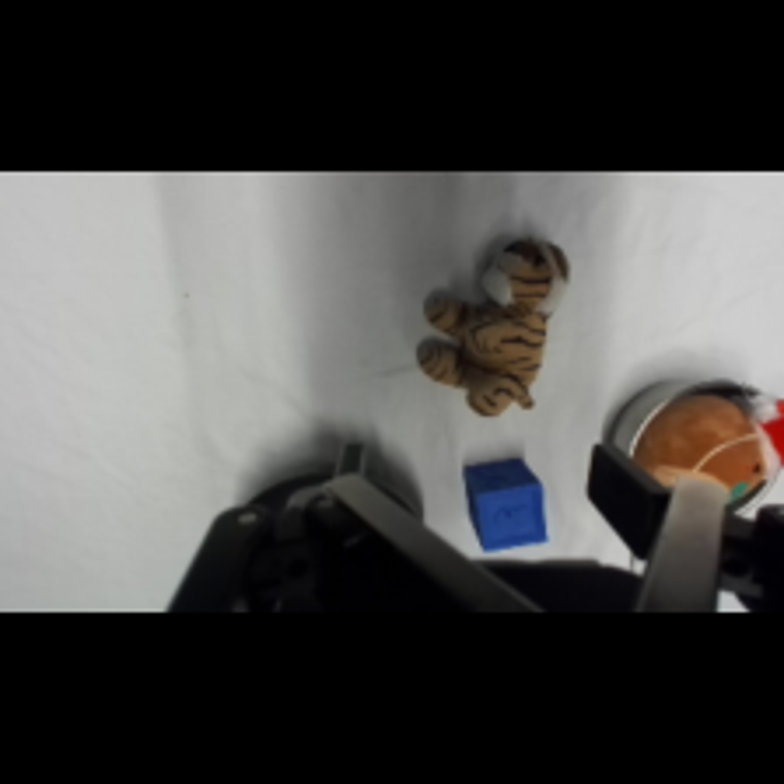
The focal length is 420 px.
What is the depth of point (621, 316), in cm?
35.9
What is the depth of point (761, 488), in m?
0.348
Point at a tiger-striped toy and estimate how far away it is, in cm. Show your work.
Location: (498, 355)
Edge pixels: (469, 393), (508, 251)
Size in the image = √((508 − 469)² + (393 − 251)²) = 147 px
True size ≈ 10.4 cm
Depth = focal length × true size / size in the image = 420 × 10.4 / 147 = 29.7 cm
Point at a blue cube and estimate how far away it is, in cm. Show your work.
Location: (505, 498)
Edge pixels: (499, 462), (514, 548)
Size in the image = √((514 − 499)² + (548 − 462)²) = 87 px
True size ≈ 7.3 cm
Depth = focal length × true size / size in the image = 420 × 7.3 / 87 = 35.2 cm
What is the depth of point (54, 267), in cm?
33.1
